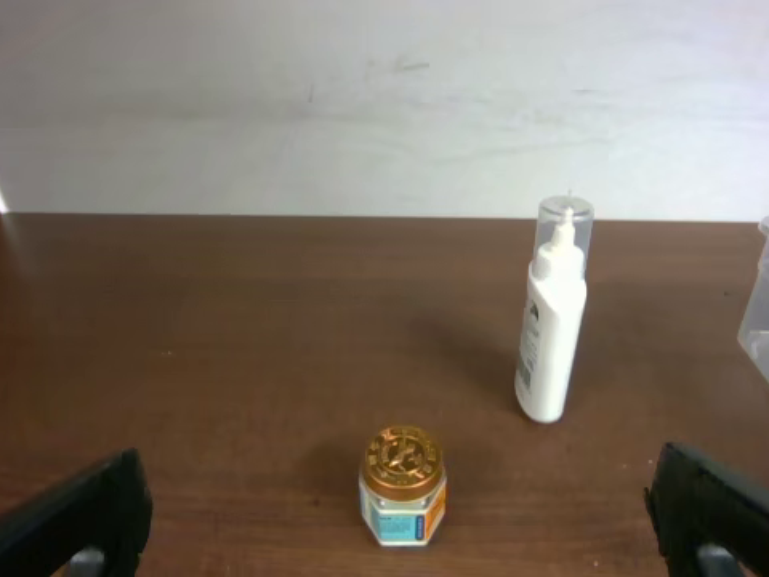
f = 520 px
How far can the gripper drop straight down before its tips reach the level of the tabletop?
17.5 centimetres

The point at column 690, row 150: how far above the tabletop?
8.6 centimetres

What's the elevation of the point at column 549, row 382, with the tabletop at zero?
3.6 centimetres

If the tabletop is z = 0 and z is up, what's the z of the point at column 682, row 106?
13.4 centimetres

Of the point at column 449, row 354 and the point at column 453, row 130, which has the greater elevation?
The point at column 453, row 130

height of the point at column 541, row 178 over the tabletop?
5.1 centimetres

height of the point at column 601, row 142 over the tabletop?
9.4 centimetres

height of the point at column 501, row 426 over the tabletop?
0.0 centimetres

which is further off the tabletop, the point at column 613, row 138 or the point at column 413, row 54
The point at column 413, row 54

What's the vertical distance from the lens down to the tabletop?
25.3 centimetres

